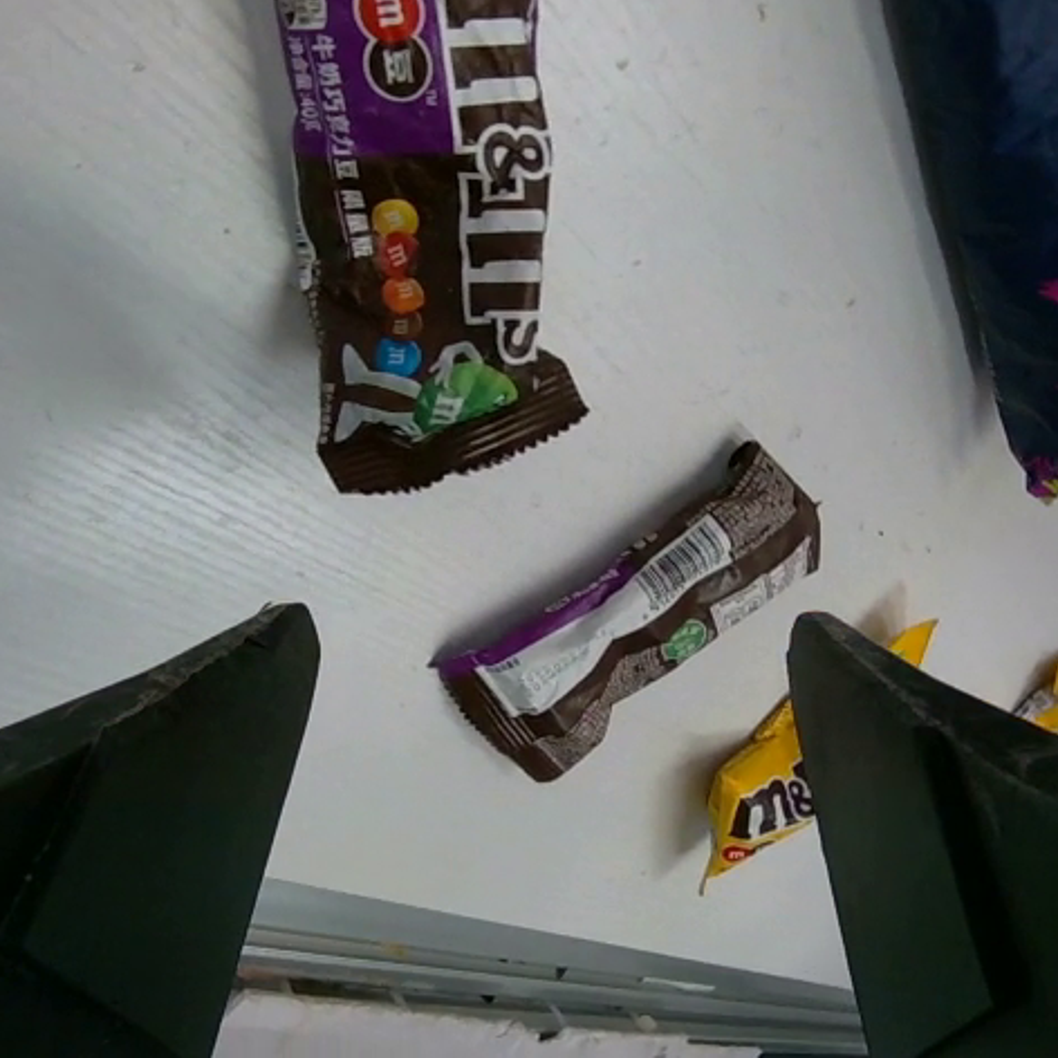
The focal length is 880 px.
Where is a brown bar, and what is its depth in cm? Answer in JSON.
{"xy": [628, 617], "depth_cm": 25.8}
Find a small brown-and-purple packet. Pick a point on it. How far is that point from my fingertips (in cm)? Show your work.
Where the fingertips would meet: at (547, 628), depth ≈ 14.9 cm
Small brown-and-purple packet: at (431, 227), depth ≈ 17.2 cm
Ahead = object depth − fingertip depth = 17.2 − 14.9 = 2.3 cm
Right of the fingertips ≈ -2.4 cm
Down from the fingertips ≈ -7.6 cm
Total distance = √(ahead² + right² + down²) = √(2.3² + (-2.4)² + (-7.6)²) = 8.3 cm
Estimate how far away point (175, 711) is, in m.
0.10
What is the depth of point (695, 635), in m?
0.28
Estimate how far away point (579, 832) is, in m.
0.32
